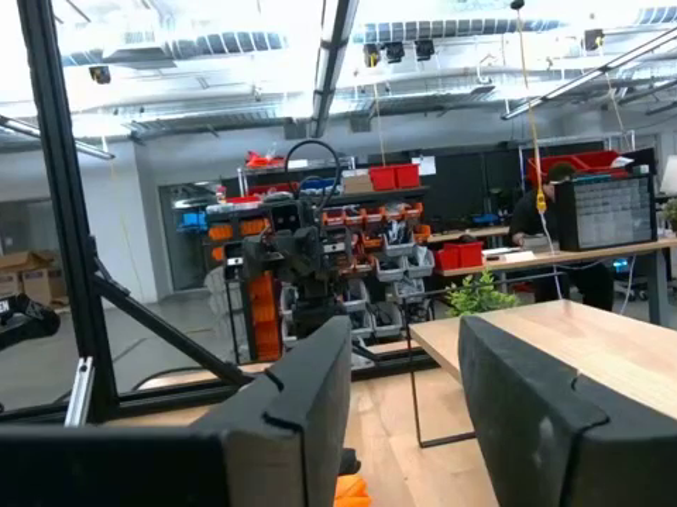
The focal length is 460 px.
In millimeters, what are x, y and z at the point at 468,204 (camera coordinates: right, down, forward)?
(1422, -527, 4889)

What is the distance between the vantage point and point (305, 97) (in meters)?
5.104

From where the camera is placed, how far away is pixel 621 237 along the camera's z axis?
2468 millimetres

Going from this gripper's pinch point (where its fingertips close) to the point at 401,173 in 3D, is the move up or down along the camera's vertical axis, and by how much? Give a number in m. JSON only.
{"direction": "up", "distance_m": 0.443}

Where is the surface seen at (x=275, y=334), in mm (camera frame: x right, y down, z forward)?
(-374, 490, 2767)

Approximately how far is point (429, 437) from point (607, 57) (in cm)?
544.8

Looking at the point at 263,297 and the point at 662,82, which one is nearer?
the point at 263,297

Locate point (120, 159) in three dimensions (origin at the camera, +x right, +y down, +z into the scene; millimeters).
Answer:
(-2498, -1078, 5341)

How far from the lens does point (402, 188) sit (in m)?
2.407

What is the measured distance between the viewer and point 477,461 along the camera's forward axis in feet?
1.578

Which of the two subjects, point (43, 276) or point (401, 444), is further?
point (43, 276)

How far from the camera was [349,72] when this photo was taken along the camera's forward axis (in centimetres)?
475.3

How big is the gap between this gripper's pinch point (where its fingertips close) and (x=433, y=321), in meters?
0.433

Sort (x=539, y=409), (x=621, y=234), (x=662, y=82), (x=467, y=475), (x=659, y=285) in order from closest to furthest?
(x=539, y=409), (x=467, y=475), (x=621, y=234), (x=659, y=285), (x=662, y=82)

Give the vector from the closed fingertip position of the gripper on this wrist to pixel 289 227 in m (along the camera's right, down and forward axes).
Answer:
(-0.085, -0.057, 0.561)

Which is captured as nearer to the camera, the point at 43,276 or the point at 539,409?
the point at 539,409

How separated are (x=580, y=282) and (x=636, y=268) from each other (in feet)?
1.214

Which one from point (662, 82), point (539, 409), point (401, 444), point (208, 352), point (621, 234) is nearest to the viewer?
point (539, 409)

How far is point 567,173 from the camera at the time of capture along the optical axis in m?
2.631

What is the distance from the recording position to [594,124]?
523.7 centimetres

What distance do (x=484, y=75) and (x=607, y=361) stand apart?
513.5 centimetres

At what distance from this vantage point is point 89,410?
28.38 inches

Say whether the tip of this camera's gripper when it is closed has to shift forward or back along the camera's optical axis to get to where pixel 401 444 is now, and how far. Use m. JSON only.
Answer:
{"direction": "forward", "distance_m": 0.432}

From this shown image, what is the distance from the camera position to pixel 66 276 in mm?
715

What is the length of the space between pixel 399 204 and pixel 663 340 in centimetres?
208.7

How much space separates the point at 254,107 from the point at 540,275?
3.578m

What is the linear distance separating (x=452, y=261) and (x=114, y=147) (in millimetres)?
4490
